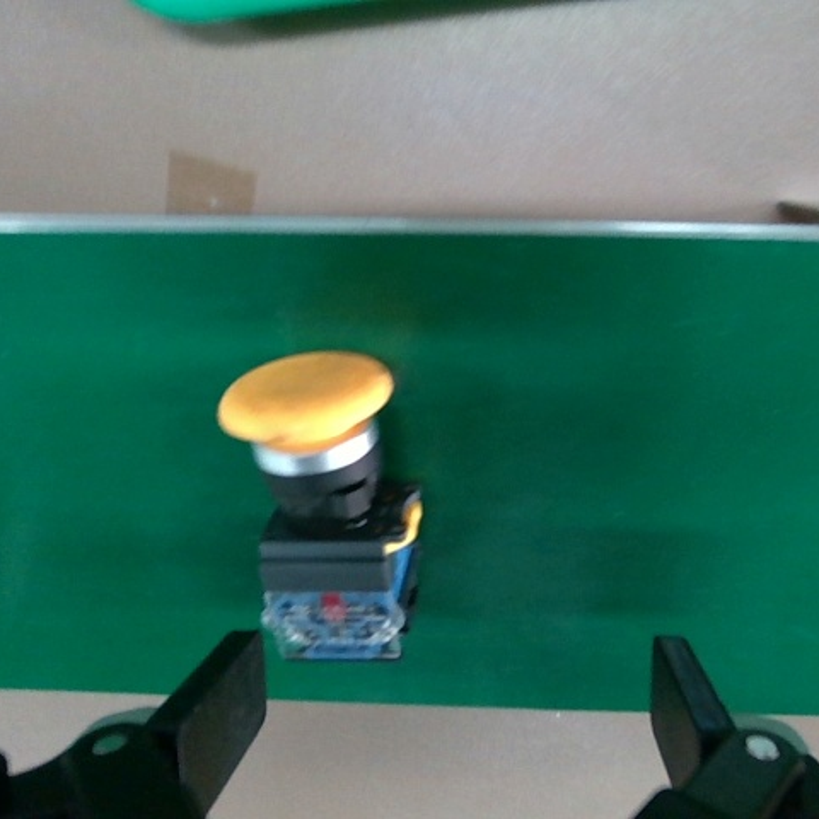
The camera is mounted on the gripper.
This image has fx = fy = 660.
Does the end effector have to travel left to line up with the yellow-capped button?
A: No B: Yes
B
